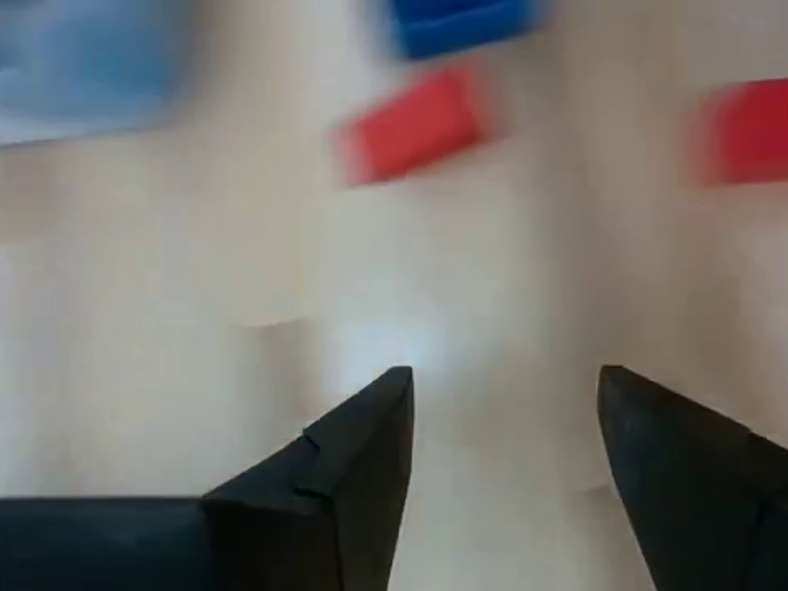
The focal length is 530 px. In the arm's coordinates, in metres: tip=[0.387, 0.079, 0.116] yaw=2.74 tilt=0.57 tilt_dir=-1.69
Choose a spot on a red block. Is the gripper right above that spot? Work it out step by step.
Red block: at (424, 125)
Where the gripper would land: (529, 399)
Gap right in the picture ≈ -0.036 m
Gap up in the picture ≈ 0.106 m
Picture right, in the arm's axes = (cos(yaw), sin(yaw)) = (cos(2.74), sin(2.74)) = (-0.920, 0.391)
Picture up, in the arm's axes = (-sin(yaw), cos(yaw)) = (-0.391, -0.920)
Move = gap right × picture right + gap up × picture up = -0.036 × (-0.920, 0.391) + 0.106 × (-0.391, -0.920) = (-0.008, -0.112) m
Target = tip + move = (0.387, 0.079) + (-0.008, -0.112) = (0.379, -0.033) m
Length of the move = √((-0.008)² + (-0.112)²) = 0.112 m
Lined up (within 0.02 m)? 0.112 ≥ 0.02, so no
